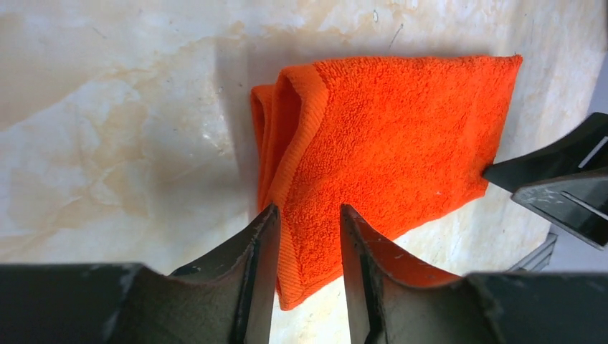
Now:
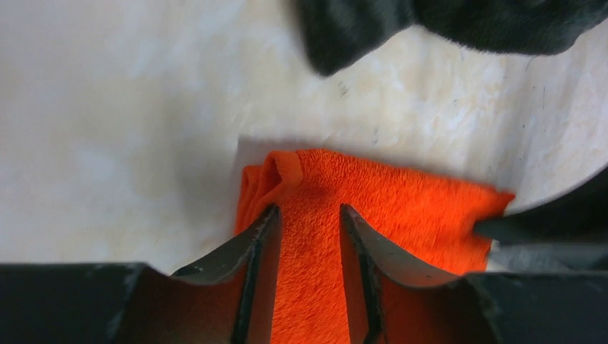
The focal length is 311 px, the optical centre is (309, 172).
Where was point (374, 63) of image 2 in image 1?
out of view
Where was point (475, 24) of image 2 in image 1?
out of view
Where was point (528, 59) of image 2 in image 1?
out of view
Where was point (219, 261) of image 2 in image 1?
on the gripper
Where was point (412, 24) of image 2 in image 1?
out of view
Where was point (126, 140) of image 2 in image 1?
out of view
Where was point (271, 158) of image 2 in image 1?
moved
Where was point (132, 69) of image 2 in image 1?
out of view
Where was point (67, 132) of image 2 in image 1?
out of view
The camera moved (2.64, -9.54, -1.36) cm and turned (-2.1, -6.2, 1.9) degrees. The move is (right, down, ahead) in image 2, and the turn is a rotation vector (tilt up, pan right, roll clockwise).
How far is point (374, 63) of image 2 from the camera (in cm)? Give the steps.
In image 1: out of view, so can't triangulate
Depth ≈ 16.7 cm
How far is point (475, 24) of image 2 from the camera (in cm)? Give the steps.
In image 1: out of view, so can't triangulate
Depth ≈ 15.0 cm
